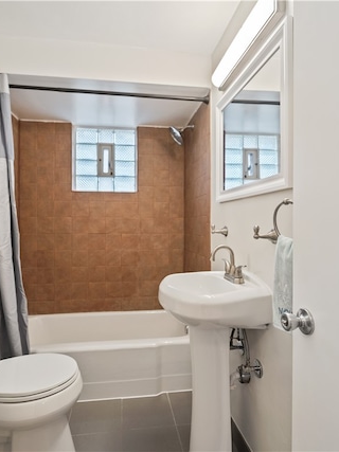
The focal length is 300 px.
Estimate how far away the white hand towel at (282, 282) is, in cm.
100.6
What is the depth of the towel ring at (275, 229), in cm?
117.4
